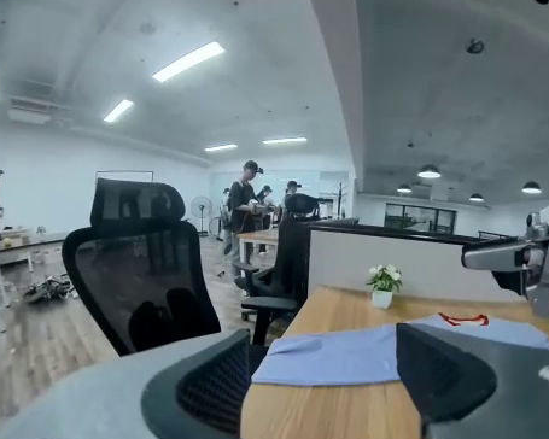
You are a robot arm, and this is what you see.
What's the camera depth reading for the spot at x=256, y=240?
I'd estimate 2.0 m.
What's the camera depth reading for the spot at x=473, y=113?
I'd estimate 2.0 m.
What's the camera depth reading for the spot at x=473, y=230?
I'd estimate 4.1 m.
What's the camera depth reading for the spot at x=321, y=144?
I'd estimate 5.3 m.
